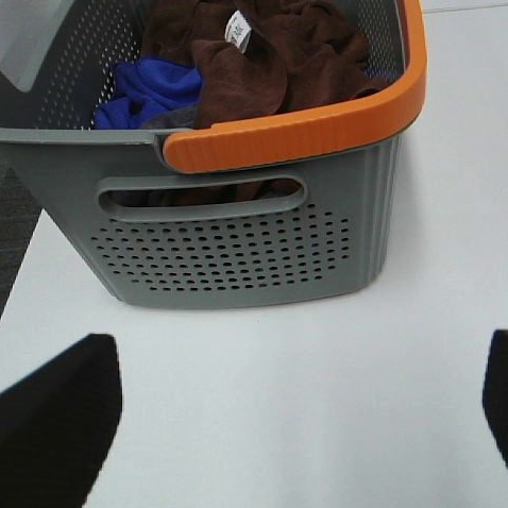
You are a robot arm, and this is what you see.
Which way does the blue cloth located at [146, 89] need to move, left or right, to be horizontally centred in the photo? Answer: right
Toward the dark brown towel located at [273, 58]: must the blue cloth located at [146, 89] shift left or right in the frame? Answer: right
